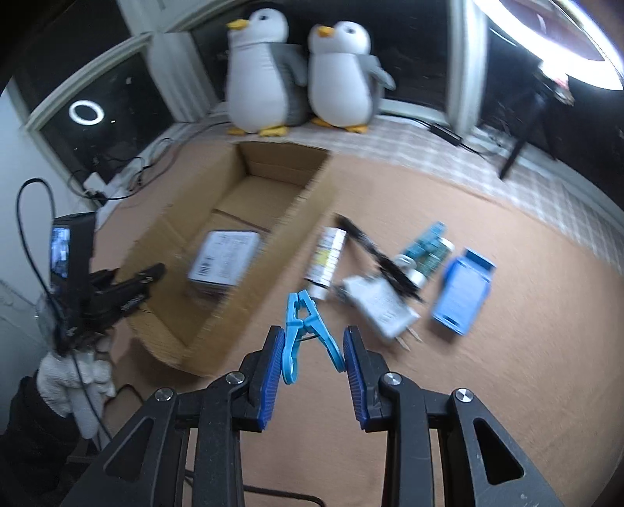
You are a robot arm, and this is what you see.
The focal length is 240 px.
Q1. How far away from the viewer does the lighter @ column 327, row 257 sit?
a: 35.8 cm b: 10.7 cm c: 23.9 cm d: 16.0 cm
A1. c

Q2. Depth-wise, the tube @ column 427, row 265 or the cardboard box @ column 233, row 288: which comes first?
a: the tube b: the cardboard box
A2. b

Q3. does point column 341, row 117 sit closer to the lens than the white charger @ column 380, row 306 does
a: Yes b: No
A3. b

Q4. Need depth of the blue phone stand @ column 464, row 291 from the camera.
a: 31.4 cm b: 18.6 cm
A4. b

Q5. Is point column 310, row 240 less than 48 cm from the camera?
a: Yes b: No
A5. a

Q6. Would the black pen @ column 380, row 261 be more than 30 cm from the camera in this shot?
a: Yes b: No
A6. b

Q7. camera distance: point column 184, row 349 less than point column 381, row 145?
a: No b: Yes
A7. b

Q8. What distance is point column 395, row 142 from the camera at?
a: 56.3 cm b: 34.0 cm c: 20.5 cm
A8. b

